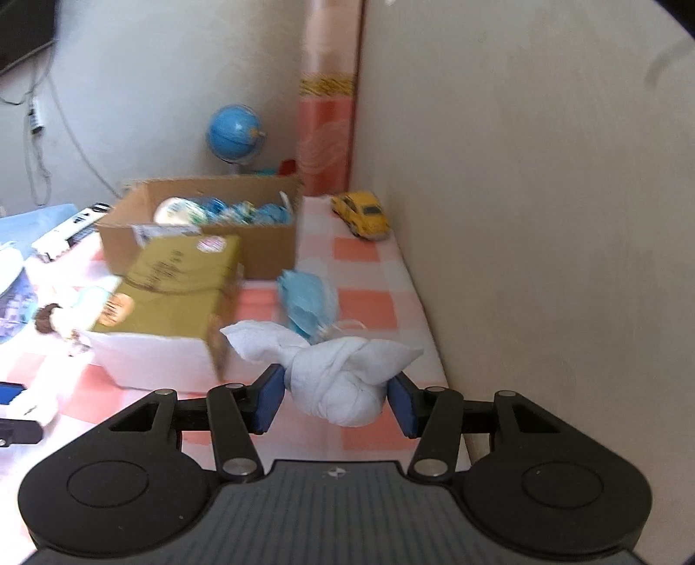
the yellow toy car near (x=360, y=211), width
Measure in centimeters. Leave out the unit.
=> 5.2
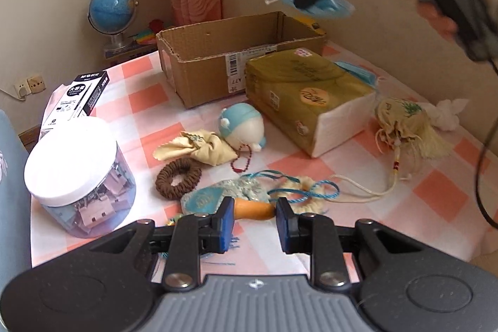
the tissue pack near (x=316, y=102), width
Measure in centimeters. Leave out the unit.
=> 14.7
